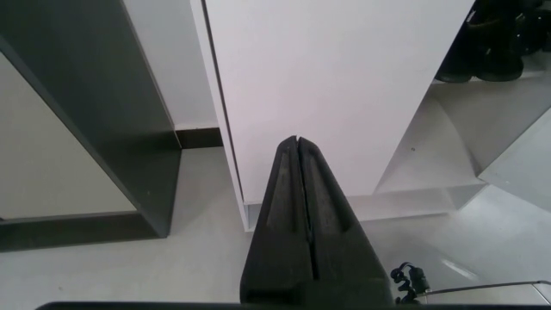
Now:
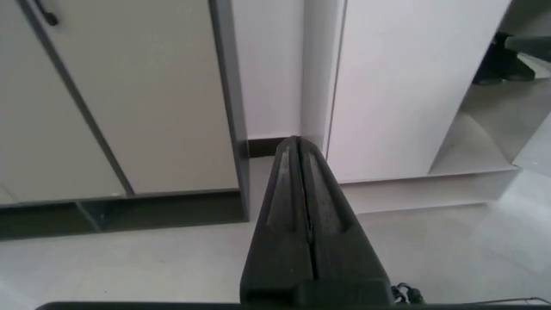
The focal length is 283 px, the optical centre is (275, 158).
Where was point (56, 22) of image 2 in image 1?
out of view
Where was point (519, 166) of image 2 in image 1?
[486, 181]
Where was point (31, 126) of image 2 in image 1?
out of view
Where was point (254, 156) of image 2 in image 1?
[188, 147]
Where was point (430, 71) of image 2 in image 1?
[364, 83]
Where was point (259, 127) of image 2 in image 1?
[185, 116]
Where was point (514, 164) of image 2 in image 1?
[480, 178]
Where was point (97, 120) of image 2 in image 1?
out of view
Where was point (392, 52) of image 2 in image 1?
[299, 57]
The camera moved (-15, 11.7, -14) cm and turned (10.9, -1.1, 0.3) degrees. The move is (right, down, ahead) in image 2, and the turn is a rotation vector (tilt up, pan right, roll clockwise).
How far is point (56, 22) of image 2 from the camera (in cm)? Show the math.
Same point in image 1: out of view, so can't triangulate
Depth by eye ≈ 35.9 cm
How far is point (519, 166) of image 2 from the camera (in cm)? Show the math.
Same point in image 1: (486, 181)
Lens distortion: small
Corrected for the turn = (486, 181) rotated by (-10.9, 1.1, -0.3) degrees = (502, 236)
Disparity in y = 236 − 166 = 70 px
Pixels from centre = 236 − 158 = 78 px
Depth = (focal length × move down − pixels from centre × move ahead) / disparity = (283 × 11.7 − 78 × (-14)) / 70 = (3311.1 − (-1092)) / 70 = 4403.1 / 70 = 62.9 cm
